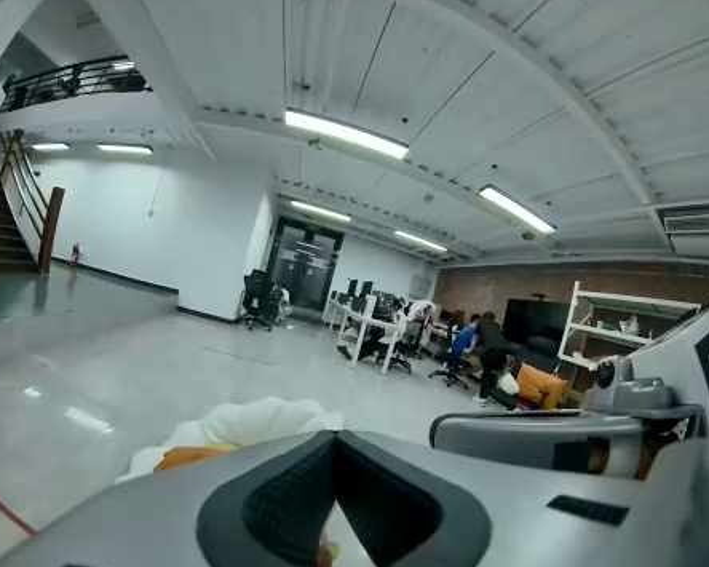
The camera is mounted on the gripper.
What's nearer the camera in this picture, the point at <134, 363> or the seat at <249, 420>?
the seat at <249, 420>
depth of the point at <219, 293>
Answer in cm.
approximately 362.5 cm
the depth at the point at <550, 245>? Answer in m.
approximately 3.545 m
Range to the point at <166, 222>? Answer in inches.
approximately 132.6 in
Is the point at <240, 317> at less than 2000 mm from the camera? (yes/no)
no
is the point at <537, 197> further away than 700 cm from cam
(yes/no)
no
